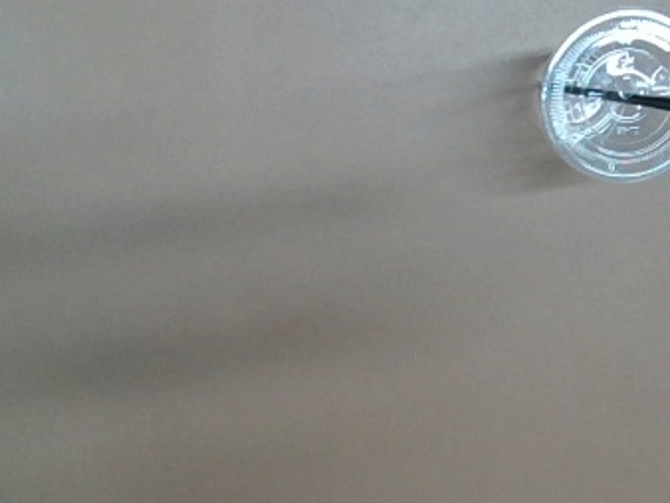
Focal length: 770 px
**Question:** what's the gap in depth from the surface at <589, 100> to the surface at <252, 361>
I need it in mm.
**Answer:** 196

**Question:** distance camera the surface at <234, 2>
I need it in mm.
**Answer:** 570

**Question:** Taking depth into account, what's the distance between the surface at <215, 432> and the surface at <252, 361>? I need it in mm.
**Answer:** 71

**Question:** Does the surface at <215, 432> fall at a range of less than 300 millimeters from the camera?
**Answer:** no

